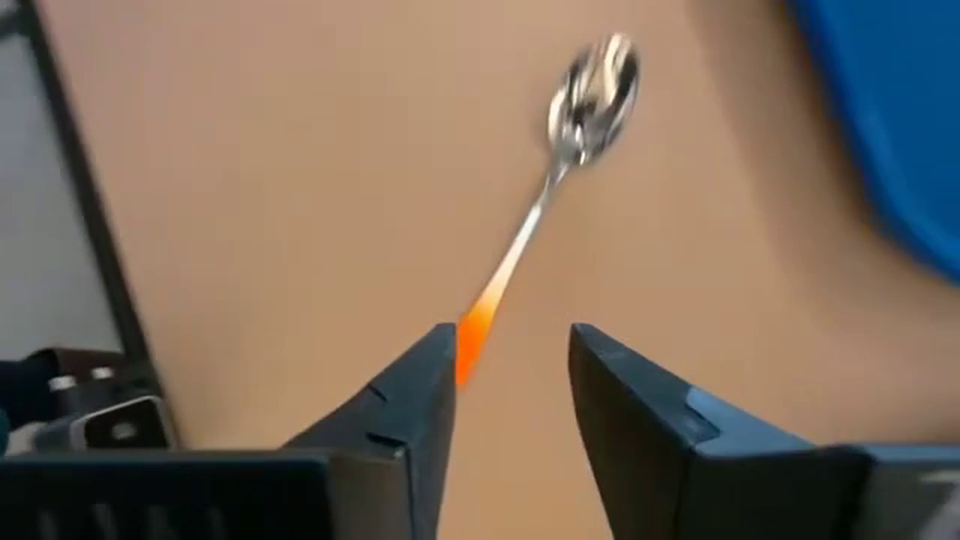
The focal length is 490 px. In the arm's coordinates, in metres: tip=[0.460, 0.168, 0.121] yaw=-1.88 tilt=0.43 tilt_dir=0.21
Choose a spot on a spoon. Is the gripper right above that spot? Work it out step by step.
Spoon: at (591, 104)
Where the gripper would land: (558, 312)
Error right in the image ~ 0.015 m
Error up in the image ~ 0.096 m
Image right, in the arm's axes = (cos(yaw), sin(yaw)) = (cos(-1.88), sin(-1.88)) = (-0.304, -0.953)
Image up, in the arm's axes = (-sin(yaw), cos(yaw)) = (0.953, -0.304)
Move = error right * image right + error up * image up = 0.015 * (-0.304, -0.953) + 0.096 * (0.953, -0.304) = (0.087, -0.043) m
Target = tip + move = (0.460, 0.168) + (0.087, -0.043) = (0.547, 0.125) m
Length of the move = sqrt(0.087**2 + (-0.043)**2) = 0.097 m
Lined up (within 0.02 m)? 0.097 >= 0.02, so no
